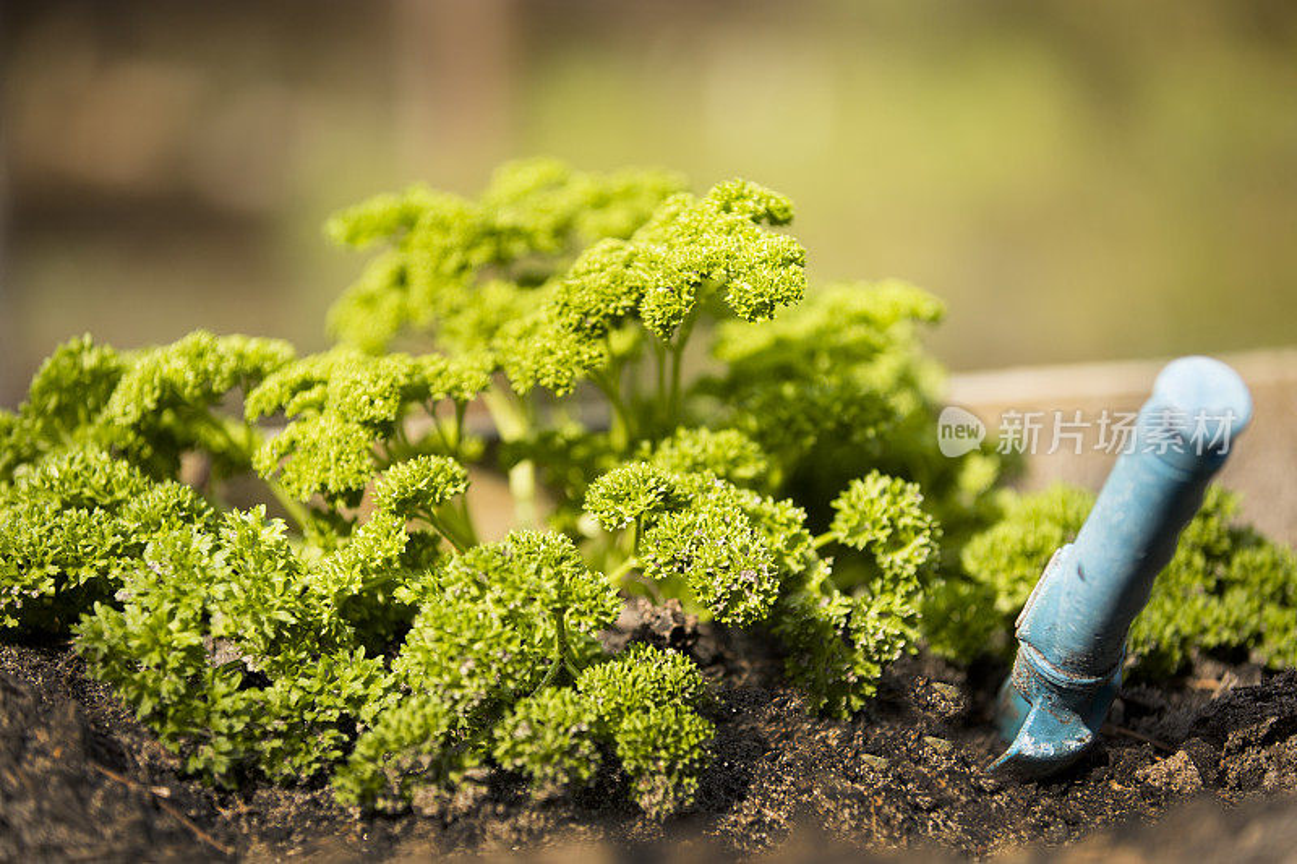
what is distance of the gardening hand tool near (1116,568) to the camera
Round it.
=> Roughly 19 in.
